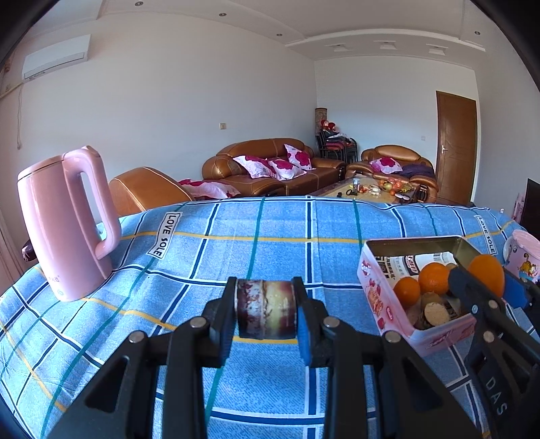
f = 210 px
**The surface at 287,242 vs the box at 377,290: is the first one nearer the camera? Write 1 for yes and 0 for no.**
0

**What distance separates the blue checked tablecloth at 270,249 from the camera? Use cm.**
29.7 centimeters

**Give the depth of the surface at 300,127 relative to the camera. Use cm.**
361.7 centimeters

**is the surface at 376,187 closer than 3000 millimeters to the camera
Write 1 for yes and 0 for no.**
1

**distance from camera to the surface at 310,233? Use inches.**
12.0 inches

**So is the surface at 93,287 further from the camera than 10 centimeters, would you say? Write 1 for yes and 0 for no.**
1

